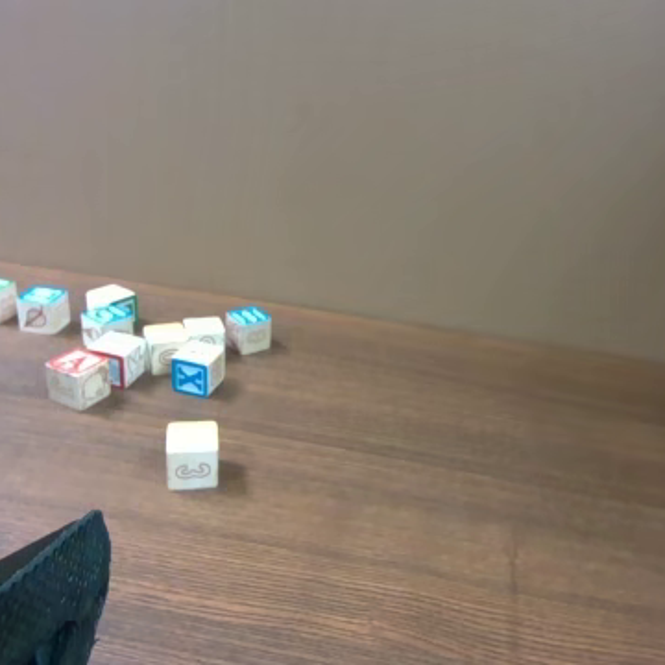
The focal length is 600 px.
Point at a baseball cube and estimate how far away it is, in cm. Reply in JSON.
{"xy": [45, 314], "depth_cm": 50.6}
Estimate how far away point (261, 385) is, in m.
0.488
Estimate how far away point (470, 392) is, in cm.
52.8
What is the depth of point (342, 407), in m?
0.476
